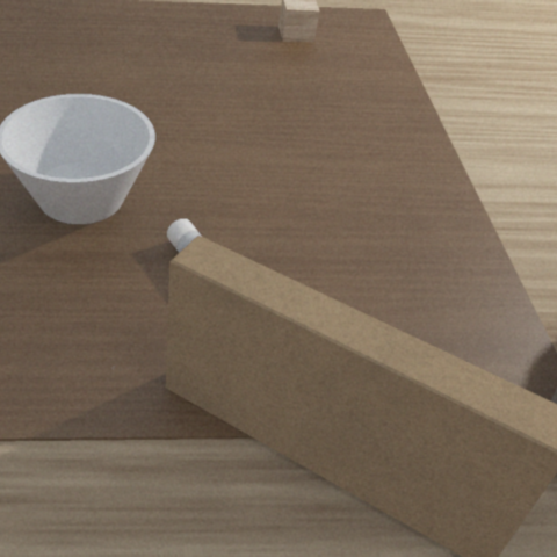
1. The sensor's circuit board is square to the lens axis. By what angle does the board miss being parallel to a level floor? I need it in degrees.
approximately 47 degrees
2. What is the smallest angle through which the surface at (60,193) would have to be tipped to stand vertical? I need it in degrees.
approximately 23 degrees
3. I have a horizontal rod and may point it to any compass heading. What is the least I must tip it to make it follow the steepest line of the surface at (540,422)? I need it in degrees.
approximately 0 degrees
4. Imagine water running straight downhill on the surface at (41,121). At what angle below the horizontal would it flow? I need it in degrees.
approximately 67 degrees
